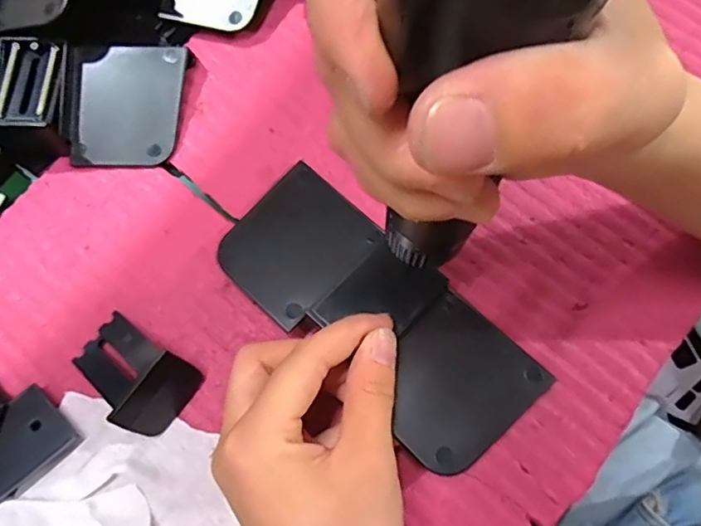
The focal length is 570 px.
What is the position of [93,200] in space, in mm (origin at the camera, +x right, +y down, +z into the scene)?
(-143, -35, 316)

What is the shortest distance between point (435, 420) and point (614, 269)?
0.407 ft

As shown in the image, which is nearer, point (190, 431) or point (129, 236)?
point (190, 431)

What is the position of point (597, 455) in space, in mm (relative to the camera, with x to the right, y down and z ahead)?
(115, 90, 264)

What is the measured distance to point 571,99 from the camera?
0.09 meters

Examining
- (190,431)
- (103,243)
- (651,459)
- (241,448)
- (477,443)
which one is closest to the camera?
(241,448)

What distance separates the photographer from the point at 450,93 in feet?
0.32

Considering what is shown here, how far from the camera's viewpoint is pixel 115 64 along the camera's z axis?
32.6 centimetres

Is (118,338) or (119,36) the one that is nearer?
(118,338)

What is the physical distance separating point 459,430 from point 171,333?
15.2cm

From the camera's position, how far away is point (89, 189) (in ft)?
1.04

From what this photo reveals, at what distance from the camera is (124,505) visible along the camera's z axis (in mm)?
263

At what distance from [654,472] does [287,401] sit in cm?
36.7

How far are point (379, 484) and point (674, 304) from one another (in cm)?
18.1

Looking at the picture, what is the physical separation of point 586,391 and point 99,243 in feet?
0.86

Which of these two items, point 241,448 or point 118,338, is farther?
point 118,338

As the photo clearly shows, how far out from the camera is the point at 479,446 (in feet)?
0.82

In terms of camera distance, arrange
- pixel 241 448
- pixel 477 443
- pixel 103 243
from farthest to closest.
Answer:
pixel 103 243 → pixel 477 443 → pixel 241 448

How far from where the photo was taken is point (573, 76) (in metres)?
0.09

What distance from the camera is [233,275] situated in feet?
0.91

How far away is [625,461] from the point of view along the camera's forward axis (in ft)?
1.47

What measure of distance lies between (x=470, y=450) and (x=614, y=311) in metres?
0.10

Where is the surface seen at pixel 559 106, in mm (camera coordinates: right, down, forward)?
(35, -26, 94)
